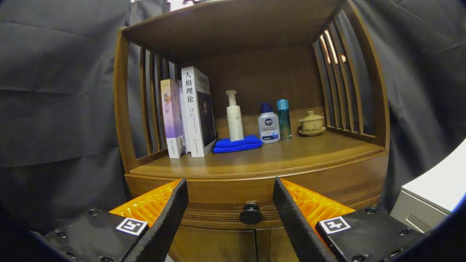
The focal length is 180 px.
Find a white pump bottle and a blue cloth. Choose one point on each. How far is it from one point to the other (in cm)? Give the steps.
White pump bottle: pixel (235, 125), depth ≈ 53.7 cm
Blue cloth: pixel (225, 145), depth ≈ 47.5 cm
Difference across the image ≈ 6.3 cm
Depth difference = 53.7 - 47.5 = 6.2 cm
Total distance = √(difference across the image² + depth difference²) = √(6.3² + 6.2²) = 8.8 cm
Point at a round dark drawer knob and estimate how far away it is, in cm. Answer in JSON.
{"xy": [249, 216], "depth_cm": 22.9}
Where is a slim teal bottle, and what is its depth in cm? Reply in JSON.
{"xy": [284, 112], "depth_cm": 52.9}
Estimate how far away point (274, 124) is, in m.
0.520
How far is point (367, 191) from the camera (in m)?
0.240
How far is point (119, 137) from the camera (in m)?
0.333
